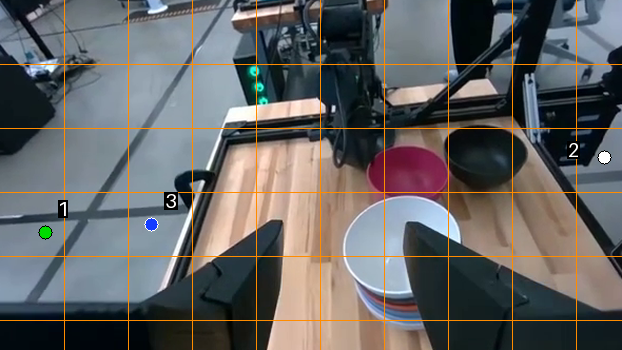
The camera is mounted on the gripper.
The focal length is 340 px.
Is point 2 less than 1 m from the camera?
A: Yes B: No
B

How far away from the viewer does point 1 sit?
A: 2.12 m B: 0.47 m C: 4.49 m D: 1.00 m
A

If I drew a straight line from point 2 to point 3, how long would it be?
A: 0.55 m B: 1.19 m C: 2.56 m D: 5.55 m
C

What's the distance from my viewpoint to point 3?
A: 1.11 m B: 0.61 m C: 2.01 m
C

